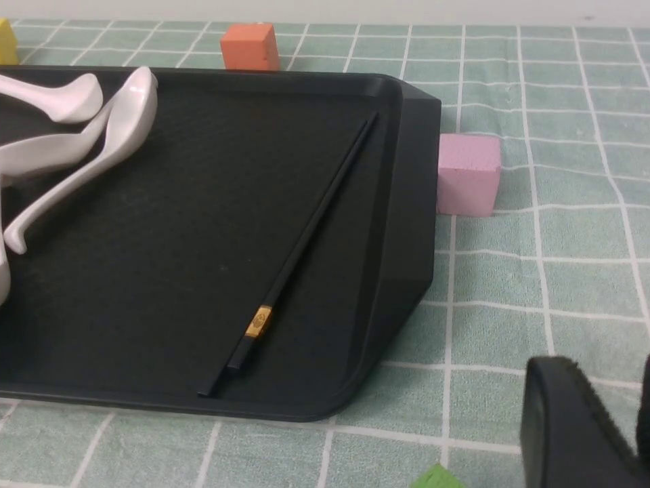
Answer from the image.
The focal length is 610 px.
**Question:** Point (449, 272) and point (49, 165): which one is nearer to the camera?
**Answer:** point (449, 272)

**Question:** Locate the tray with one point.
**Answer:** (172, 257)

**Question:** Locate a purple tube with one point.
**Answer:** not in this picture

**Question:** Give me the depth of point (397, 229). Spell it out.
**Answer:** thirty centimetres

